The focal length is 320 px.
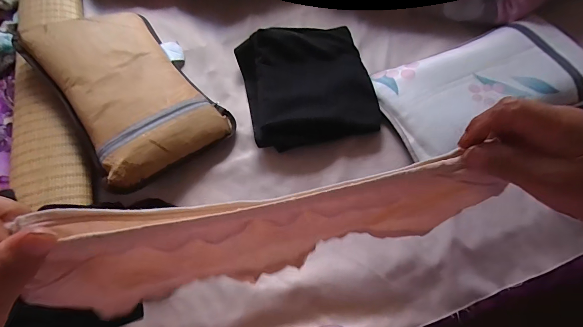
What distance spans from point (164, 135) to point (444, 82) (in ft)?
1.773

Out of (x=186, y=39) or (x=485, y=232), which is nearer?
(x=485, y=232)

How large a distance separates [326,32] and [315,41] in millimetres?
59

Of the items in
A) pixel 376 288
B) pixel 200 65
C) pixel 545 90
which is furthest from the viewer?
pixel 200 65

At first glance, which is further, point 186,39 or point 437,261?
point 186,39

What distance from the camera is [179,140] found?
57.3cm

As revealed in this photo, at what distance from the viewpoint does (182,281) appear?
26.3 centimetres

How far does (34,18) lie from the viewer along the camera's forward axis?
0.724 meters

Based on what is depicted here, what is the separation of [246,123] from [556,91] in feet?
1.968

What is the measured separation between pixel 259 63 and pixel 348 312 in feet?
1.652

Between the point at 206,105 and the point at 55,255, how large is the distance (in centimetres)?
48.3

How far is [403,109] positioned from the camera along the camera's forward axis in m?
0.612

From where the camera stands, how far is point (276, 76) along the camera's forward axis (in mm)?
644

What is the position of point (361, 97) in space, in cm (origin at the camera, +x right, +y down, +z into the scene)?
(14.1, -13.4, 64.2)

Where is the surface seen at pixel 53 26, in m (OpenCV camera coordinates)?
(-0.488, -0.281, 0.660)

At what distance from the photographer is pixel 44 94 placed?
2.046 ft

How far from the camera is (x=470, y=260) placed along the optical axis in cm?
53.4

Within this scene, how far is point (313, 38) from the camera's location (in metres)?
0.688

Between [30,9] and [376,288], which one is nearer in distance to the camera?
[376,288]

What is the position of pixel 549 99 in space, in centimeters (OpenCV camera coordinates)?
(49.6, -12.3, 60.8)

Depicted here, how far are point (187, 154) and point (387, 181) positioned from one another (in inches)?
17.57

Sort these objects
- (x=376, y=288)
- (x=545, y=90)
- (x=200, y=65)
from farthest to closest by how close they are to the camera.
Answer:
(x=200, y=65), (x=545, y=90), (x=376, y=288)

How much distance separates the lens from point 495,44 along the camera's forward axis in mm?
668
